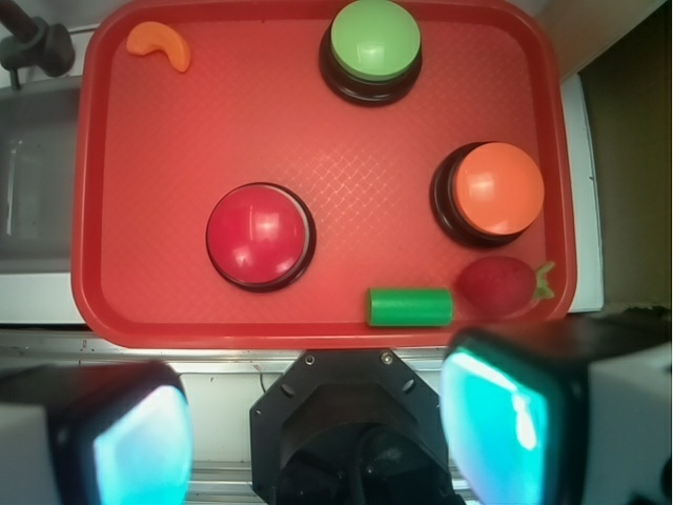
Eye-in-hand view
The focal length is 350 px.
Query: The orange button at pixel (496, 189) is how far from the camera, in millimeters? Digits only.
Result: 253
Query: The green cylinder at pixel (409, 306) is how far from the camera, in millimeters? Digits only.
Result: 262
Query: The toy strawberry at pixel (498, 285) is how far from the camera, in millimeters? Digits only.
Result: 259
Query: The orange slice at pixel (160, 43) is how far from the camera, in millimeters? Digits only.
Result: 279
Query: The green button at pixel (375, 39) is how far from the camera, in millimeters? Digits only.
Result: 258
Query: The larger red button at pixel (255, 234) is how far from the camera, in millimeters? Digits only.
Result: 247
